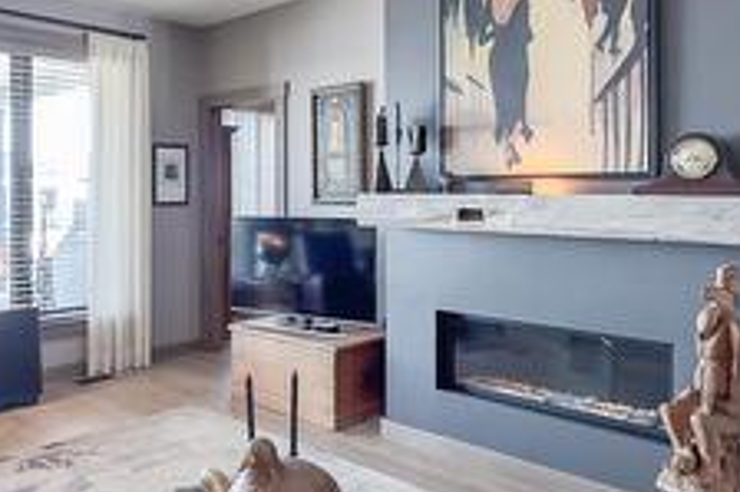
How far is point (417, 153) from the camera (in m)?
3.422
